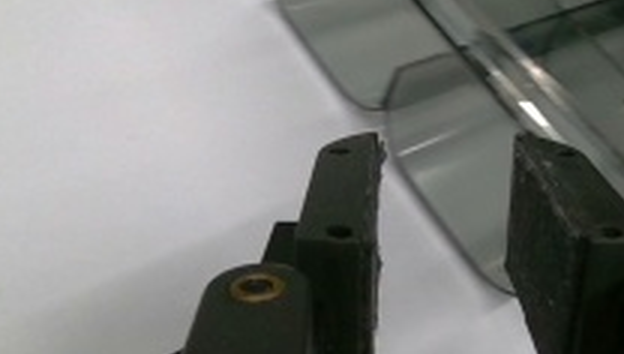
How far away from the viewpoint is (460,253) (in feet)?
0.523

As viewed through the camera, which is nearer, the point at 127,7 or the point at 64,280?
the point at 64,280

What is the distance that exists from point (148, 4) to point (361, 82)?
65mm

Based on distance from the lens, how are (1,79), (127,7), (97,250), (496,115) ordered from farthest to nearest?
(127,7) > (1,79) > (97,250) > (496,115)

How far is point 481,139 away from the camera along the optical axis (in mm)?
137

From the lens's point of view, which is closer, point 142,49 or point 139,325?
point 139,325

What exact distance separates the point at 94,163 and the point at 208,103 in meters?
0.032

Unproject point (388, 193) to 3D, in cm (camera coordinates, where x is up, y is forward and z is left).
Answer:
(-0.4, 16.6, -2.0)

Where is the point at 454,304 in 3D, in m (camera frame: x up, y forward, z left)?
(-0.030, 0.151, -0.034)

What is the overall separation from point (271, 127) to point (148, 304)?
5.6 cm

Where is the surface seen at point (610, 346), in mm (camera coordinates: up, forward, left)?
(-21, 76, -37)

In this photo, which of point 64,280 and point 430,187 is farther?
point 430,187

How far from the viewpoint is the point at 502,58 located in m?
0.129

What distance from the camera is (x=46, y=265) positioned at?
0.142 metres

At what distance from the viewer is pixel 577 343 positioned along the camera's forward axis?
0.253 feet

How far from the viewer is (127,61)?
17.6 cm

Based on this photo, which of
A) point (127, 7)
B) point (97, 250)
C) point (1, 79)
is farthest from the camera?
point (127, 7)

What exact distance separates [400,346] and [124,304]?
0.059 metres

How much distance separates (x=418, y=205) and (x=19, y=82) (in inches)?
3.98

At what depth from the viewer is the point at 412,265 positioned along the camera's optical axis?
155 millimetres

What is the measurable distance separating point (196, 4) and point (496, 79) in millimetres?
100

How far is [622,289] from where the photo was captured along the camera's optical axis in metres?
0.074

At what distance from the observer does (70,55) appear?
6.84 inches
